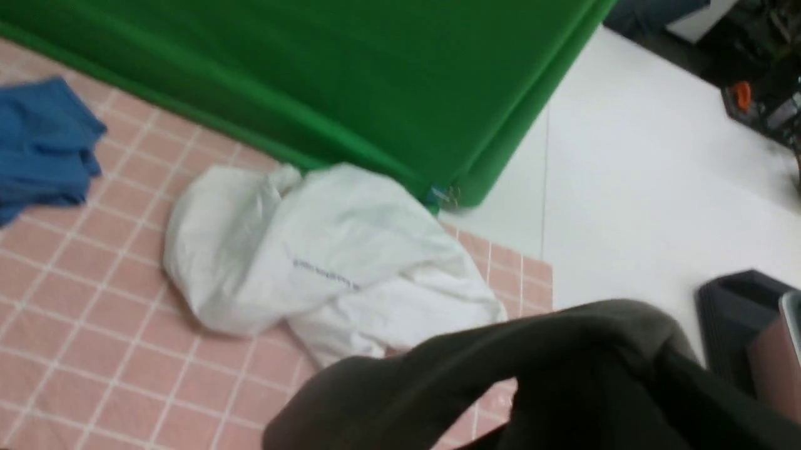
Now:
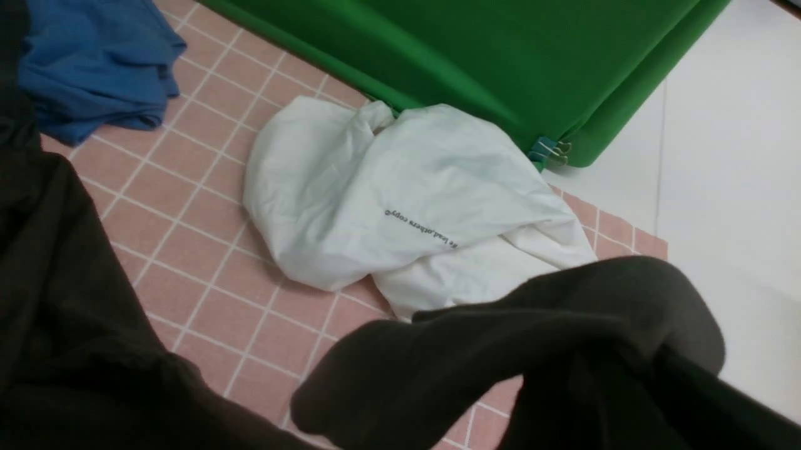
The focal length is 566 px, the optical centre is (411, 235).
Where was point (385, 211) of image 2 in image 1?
[294, 262]
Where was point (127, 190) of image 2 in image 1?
[55, 263]
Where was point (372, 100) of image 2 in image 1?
[281, 162]
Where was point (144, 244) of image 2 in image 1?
[72, 310]
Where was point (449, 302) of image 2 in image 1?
[356, 336]
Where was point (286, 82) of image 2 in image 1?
[201, 154]
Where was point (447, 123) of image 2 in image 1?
[347, 180]
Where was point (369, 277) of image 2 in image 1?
[284, 321]
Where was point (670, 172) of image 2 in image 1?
[554, 206]
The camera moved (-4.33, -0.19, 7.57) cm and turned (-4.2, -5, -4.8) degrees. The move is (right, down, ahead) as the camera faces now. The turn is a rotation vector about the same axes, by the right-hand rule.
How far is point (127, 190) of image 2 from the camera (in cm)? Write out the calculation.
Same point in image 1: (55, 263)
Lens distortion: small
Without the rotation = (55, 263) rotated by (4.2, 5, 4.8) degrees = (121, 195)
Disparity in x = 121 - 127 = -6 px, too small to triangulate
Depth by eye ≈ 46.5 cm
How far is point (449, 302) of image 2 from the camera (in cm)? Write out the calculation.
Same point in image 1: (356, 336)
Lens distortion: small
Without the rotation = (356, 336) rotated by (4.2, 5, 4.8) degrees = (399, 290)
Disparity in x = 399 - 449 = -50 px
Pixels from centre = 399 - 411 = -12 px
Depth = (focal length · move right - pixels from centre · move ahead) / disparity = (566 · (-4.33) - (-12) · 7.57) / (-50) = (-2450.78 - (-90.84)) / (-50) = -2359.94 / (-50) = 47.2 cm
